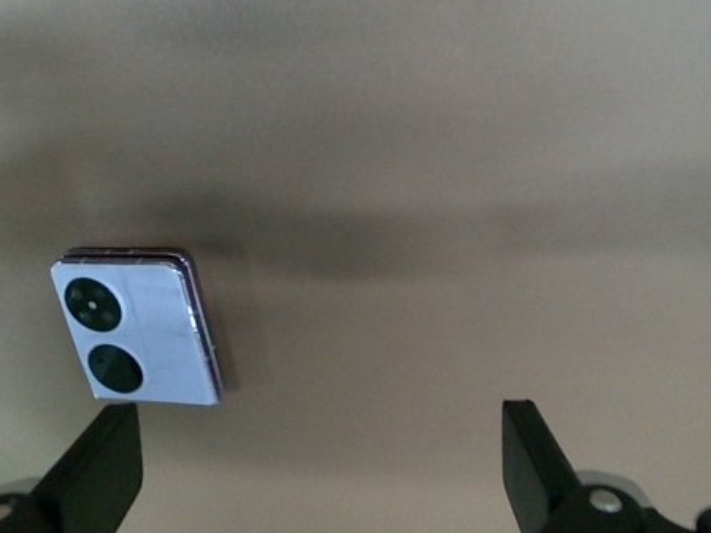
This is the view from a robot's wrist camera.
the phone observed depth: 0.297 metres
lateral move to align with the phone: 0.100 metres to the left
